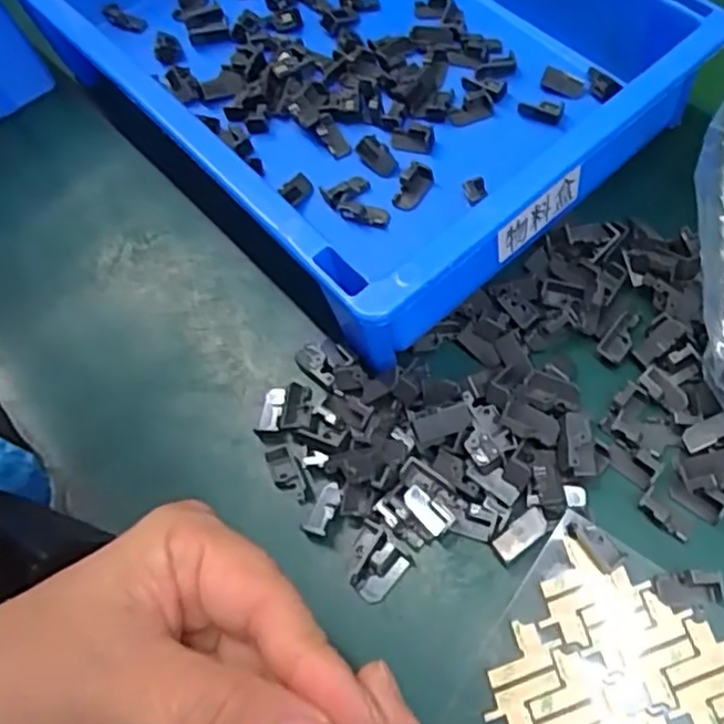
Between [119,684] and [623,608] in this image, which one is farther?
[623,608]

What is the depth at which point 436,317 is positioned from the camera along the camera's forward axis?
0.953 ft

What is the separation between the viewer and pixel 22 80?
41.2 centimetres

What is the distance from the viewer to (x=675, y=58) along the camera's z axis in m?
0.261

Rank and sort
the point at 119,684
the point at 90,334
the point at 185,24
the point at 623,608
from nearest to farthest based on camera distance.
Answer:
the point at 119,684, the point at 623,608, the point at 90,334, the point at 185,24

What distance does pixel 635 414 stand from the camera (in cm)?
26.7

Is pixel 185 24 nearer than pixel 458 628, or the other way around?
pixel 458 628

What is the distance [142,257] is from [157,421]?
9.5 cm

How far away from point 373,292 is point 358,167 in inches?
4.62

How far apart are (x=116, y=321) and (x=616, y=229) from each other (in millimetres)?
231

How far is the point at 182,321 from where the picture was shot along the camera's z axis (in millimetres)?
338

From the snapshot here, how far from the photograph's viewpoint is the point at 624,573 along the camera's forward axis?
239 millimetres

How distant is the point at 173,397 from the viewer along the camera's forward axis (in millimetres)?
318

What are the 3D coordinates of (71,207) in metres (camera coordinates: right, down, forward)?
(-0.143, -0.082, 0.388)

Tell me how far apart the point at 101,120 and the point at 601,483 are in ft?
1.094

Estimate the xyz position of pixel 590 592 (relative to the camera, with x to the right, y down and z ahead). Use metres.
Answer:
(0.082, 0.081, 0.240)

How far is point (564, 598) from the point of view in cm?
24.0

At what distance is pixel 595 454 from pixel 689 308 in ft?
0.242

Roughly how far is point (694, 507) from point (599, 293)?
0.092 meters

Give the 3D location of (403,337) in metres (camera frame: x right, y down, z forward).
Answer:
(0.020, -0.011, 0.287)

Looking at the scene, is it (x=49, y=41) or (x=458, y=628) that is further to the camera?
(x=49, y=41)

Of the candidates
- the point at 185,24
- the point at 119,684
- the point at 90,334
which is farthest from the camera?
the point at 185,24

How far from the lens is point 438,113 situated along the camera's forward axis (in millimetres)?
337
